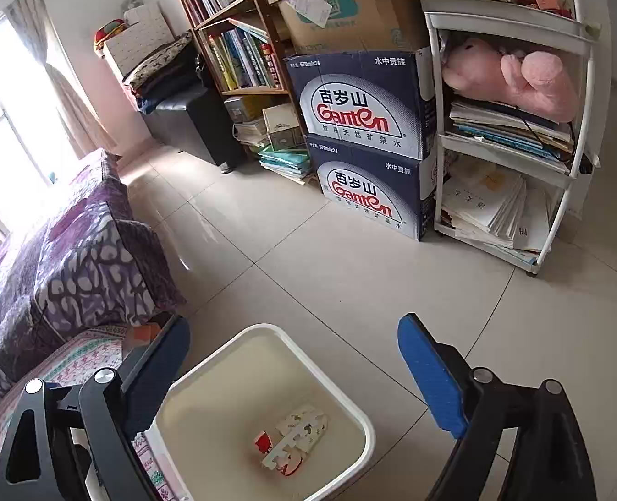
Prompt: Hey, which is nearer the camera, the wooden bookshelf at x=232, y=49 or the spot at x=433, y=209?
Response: It's the spot at x=433, y=209.

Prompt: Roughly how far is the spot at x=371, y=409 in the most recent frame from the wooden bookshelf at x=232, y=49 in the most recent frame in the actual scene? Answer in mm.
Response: ~1128 millimetres

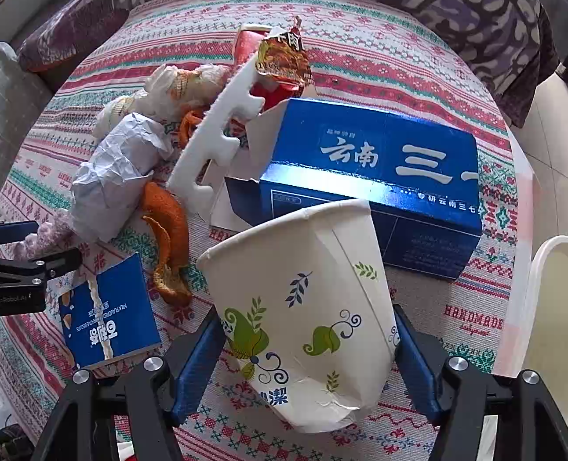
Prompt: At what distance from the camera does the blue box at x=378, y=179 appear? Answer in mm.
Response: Somewhere near 114 millimetres.

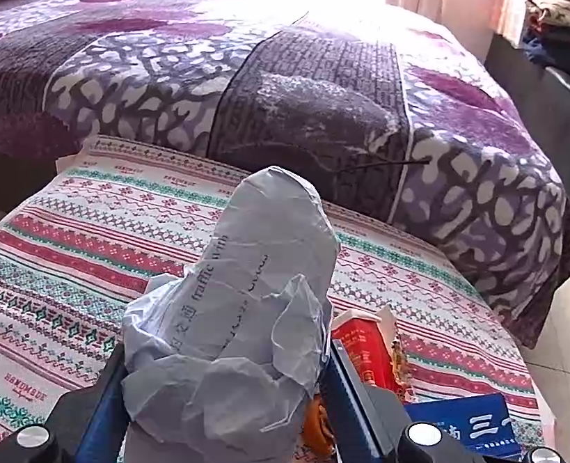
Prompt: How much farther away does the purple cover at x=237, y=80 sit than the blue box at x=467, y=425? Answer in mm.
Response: Just about 298 millimetres.

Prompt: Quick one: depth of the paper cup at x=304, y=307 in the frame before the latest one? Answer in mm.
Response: 87 millimetres from the camera.

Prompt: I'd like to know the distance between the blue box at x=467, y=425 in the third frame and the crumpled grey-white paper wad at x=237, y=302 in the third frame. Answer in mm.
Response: roughly 272 millimetres

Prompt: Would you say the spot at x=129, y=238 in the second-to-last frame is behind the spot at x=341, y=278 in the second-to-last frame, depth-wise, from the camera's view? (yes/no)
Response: yes

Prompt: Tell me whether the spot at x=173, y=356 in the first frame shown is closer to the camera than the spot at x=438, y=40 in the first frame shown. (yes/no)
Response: yes

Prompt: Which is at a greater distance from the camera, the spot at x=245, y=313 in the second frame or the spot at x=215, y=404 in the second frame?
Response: The spot at x=215, y=404 in the second frame, by depth.

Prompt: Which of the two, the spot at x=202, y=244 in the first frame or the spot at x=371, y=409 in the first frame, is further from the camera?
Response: The spot at x=202, y=244 in the first frame sits farther back.

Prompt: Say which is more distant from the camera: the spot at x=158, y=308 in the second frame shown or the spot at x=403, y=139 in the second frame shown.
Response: I'd go with the spot at x=158, y=308 in the second frame shown.

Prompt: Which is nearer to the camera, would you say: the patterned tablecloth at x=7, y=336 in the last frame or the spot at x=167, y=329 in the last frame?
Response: The spot at x=167, y=329 in the last frame, I think.

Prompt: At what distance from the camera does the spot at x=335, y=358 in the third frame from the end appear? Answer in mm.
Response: That's 560 millimetres.

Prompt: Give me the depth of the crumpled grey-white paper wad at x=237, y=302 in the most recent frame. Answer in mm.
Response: The depth is 95 millimetres.

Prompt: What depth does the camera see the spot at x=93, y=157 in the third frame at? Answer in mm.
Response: 526 millimetres from the camera.

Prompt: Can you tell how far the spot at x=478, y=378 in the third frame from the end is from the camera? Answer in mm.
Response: The spot at x=478, y=378 in the third frame from the end sits about 67 millimetres away.

